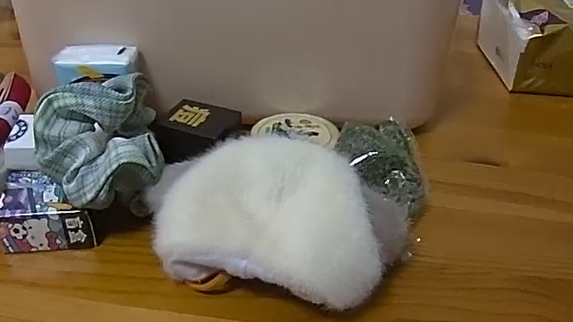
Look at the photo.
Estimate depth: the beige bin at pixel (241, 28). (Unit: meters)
approximately 0.319 m
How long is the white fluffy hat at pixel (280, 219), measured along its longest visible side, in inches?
approximately 4.9 in
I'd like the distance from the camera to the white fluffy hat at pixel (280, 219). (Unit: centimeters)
approximately 25.0 cm
